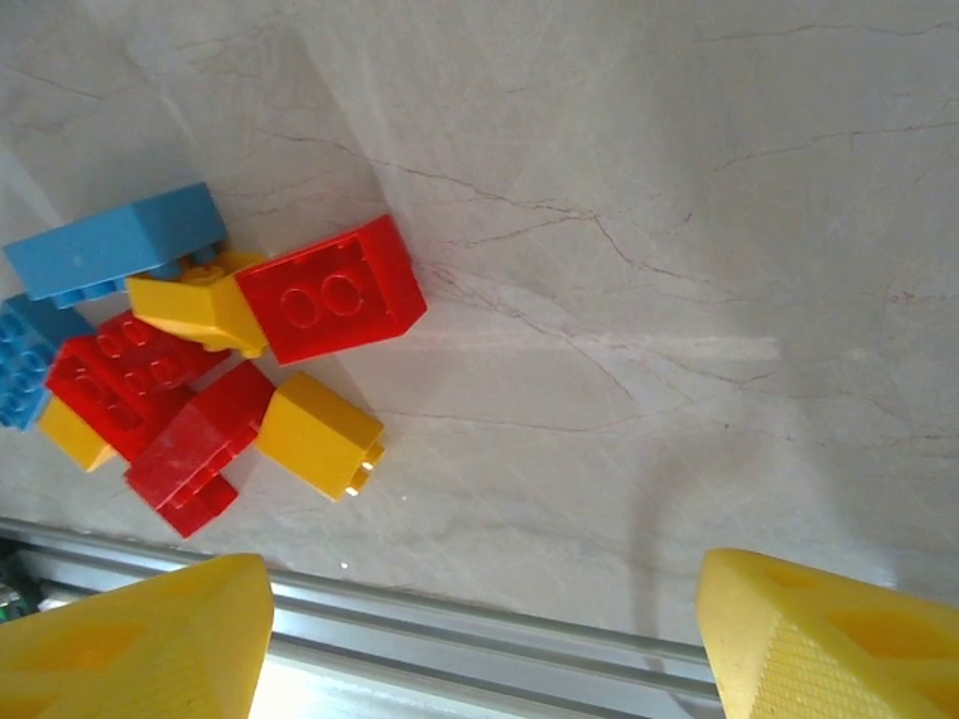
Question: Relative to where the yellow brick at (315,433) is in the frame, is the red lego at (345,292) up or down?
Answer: up

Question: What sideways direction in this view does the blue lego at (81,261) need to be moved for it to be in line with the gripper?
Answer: right

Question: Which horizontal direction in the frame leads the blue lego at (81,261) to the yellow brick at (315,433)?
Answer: right

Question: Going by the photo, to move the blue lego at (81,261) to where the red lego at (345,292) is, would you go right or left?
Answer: right

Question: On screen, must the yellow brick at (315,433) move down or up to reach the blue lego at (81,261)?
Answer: up

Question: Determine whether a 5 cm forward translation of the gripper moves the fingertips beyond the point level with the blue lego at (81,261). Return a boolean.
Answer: False

